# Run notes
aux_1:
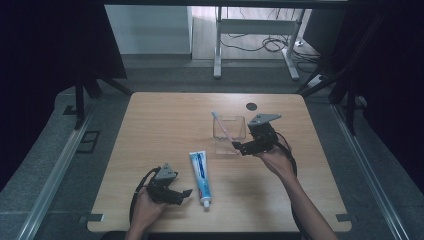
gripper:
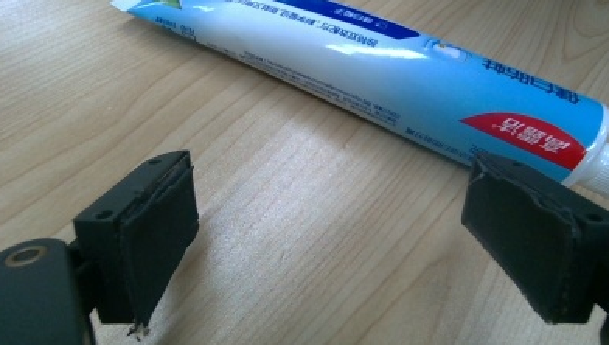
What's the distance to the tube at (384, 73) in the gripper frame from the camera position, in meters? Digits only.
0.119
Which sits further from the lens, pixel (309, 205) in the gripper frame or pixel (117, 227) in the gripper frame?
pixel (309, 205) in the gripper frame
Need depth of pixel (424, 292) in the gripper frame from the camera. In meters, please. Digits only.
0.112
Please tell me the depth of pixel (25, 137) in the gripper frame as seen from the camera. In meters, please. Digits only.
0.122
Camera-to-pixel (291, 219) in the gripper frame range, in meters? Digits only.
0.119
